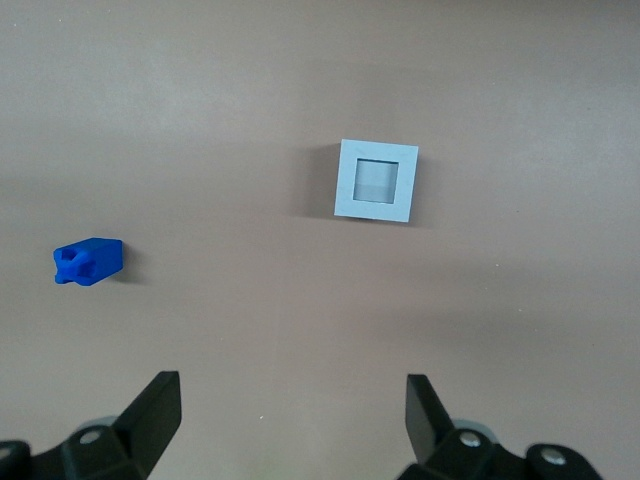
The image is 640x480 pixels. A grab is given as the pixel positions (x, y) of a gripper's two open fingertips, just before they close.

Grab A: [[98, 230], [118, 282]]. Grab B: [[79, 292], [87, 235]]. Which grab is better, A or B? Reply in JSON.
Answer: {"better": "B", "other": "misses"}

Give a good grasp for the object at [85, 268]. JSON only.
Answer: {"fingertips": [[70, 238], [90, 289]]}

